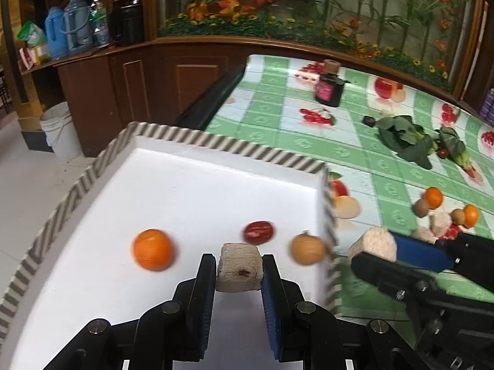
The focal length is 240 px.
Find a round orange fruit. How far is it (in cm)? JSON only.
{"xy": [153, 249], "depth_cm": 16.4}
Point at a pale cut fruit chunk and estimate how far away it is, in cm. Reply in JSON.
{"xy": [238, 272], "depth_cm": 10.7}
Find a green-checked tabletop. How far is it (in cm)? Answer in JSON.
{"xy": [354, 152], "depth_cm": 32.5}
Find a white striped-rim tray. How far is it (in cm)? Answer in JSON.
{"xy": [176, 199], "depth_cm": 22.7}
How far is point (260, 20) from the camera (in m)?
0.959
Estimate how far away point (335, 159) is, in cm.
30.8
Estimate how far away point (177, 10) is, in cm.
96.0
